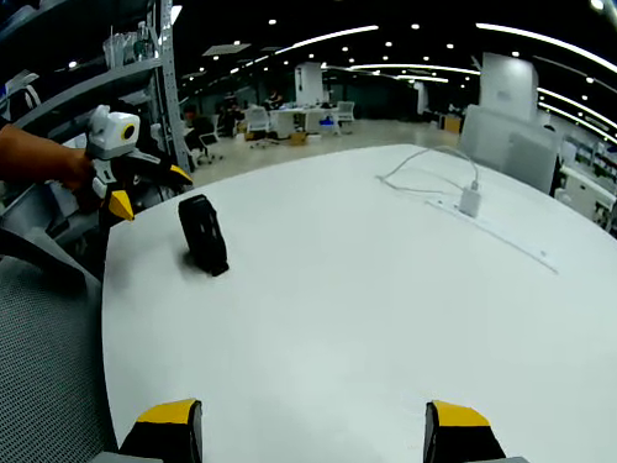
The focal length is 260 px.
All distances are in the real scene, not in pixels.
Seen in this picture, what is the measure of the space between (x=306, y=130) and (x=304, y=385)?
453.1 centimetres

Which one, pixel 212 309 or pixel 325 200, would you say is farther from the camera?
pixel 325 200

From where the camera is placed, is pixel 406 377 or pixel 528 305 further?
pixel 528 305

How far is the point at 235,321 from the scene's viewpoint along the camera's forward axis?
24.3cm

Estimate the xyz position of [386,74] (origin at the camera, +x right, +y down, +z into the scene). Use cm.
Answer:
(175.6, -375.3, 515.3)

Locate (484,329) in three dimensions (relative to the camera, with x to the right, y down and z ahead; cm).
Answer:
(18.2, 9.3, 21.1)

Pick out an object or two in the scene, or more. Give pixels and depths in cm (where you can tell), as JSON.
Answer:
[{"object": "grey mesh chair", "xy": [14, 368]}, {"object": "tape measure", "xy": [202, 233], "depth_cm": 30.4}]

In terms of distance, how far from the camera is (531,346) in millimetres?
180

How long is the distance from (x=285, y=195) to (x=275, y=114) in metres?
4.022

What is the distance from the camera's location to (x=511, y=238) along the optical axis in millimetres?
366

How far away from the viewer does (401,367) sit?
18.7cm

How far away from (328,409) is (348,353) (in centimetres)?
5.5

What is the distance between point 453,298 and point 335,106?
5.260 metres

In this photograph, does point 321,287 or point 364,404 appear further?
point 321,287

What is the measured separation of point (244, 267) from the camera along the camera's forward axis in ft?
1.056

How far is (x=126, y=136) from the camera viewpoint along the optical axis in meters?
0.299

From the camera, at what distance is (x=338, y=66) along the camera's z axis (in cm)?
518.4

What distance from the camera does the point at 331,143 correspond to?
4068mm
